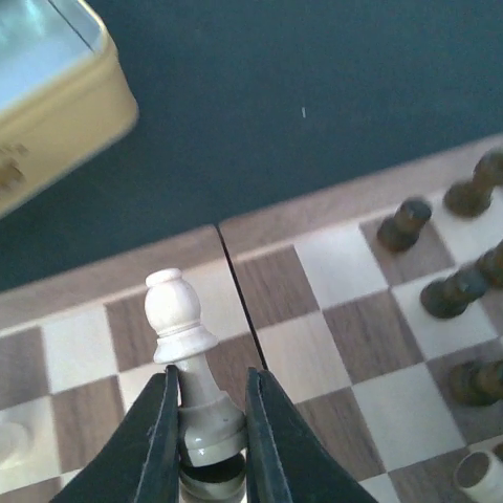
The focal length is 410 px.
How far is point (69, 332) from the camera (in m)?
0.177
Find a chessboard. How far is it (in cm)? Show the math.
Position in the image: (351, 343)
Endpoints: (372, 176), (461, 459)
Apparent span = sqrt((461 - 372)**2 + (459 - 176)**2) = 297 px
True span ~ 11.6 cm
Depth = focal length * true span / apparent span = 410 * 11.6 / 297 = 16.0 cm
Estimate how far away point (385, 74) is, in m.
0.238
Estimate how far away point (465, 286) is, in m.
0.139
